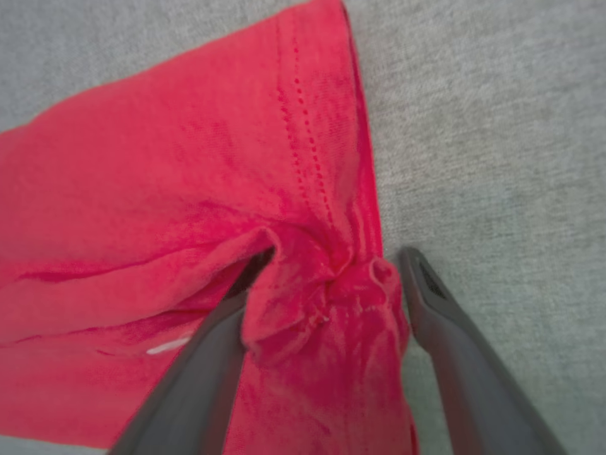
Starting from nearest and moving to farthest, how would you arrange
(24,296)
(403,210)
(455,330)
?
(455,330)
(403,210)
(24,296)

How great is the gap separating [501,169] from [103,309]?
14.1 cm

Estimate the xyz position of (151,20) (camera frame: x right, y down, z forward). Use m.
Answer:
(-0.052, -0.071, 0.108)

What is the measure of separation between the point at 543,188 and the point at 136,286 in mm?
132

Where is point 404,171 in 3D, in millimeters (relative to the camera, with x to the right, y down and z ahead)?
(30, -16, 88)

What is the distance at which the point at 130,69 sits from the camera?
0.115 meters

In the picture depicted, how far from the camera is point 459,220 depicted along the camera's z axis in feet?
0.281

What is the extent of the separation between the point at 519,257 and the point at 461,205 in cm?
2.2

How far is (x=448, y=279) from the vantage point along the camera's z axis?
0.298ft

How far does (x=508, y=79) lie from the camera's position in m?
0.075

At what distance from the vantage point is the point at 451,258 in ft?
0.293

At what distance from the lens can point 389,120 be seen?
0.285 ft

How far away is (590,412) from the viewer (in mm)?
85

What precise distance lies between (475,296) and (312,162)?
6.3 centimetres

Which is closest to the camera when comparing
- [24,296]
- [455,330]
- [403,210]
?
[455,330]

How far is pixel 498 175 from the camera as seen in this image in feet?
0.262

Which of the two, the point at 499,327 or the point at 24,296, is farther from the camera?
the point at 24,296

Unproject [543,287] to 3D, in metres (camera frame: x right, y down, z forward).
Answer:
(0.068, 0.017, 0.082)

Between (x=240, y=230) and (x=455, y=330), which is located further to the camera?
(x=240, y=230)

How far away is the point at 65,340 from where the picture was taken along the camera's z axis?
135 millimetres

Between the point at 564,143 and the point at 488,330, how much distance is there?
0.057 meters

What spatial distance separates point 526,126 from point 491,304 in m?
0.051

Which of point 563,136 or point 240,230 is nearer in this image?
point 563,136
